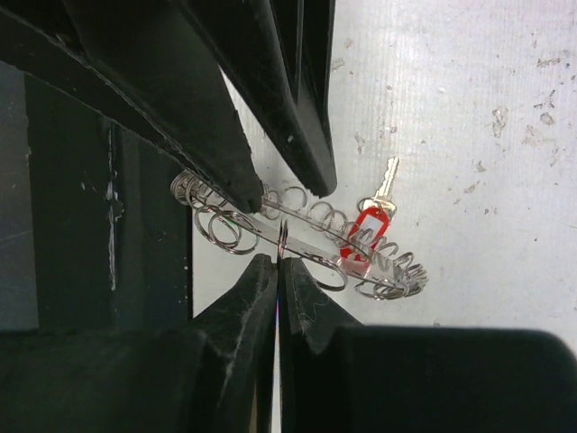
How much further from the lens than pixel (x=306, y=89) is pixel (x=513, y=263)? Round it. approximately 17 cm
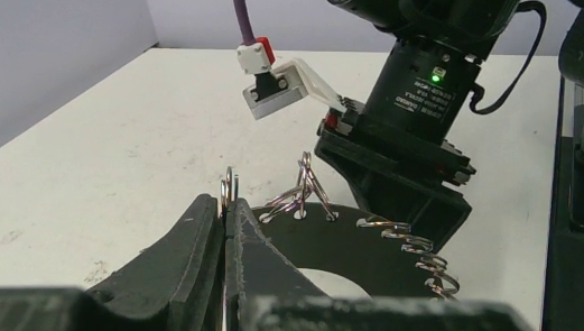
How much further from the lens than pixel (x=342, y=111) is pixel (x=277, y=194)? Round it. approximately 18 cm
